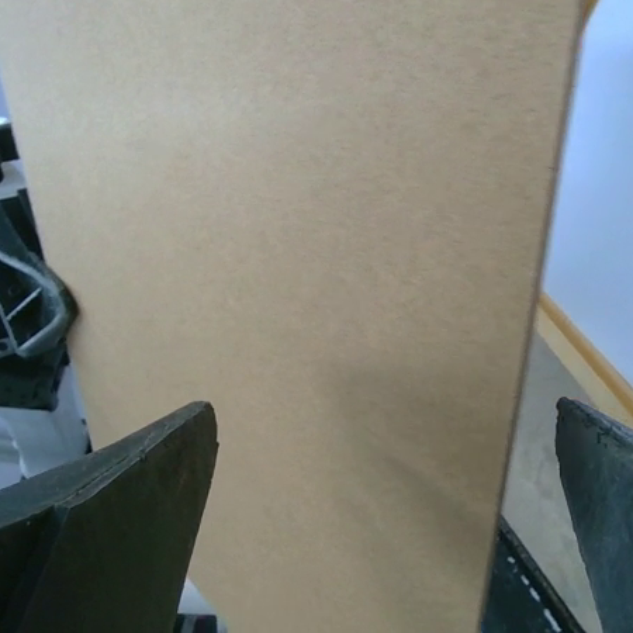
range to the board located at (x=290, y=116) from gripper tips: 0.073 m.
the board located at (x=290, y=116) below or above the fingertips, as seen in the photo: Above.
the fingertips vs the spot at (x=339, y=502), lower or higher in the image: Higher.
